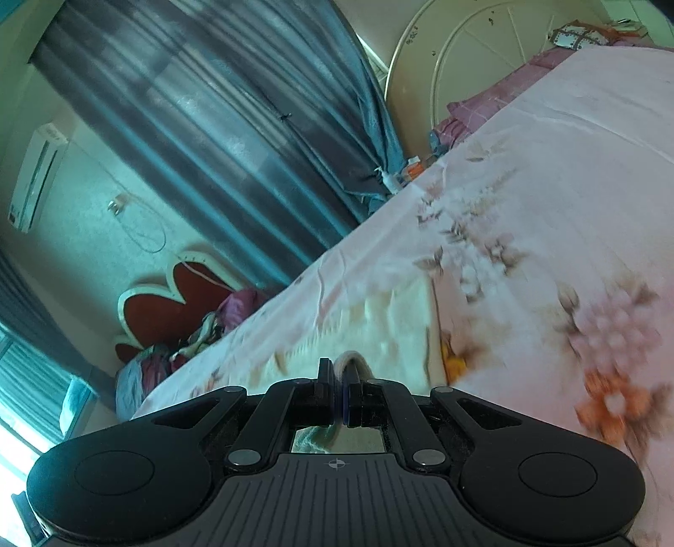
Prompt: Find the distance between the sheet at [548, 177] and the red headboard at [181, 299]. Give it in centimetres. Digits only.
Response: 210.7

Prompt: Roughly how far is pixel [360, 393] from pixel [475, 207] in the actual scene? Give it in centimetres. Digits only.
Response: 40.2

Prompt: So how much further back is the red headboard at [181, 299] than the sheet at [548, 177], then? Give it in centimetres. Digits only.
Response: 161.3

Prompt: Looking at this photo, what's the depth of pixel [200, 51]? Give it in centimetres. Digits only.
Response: 111.8

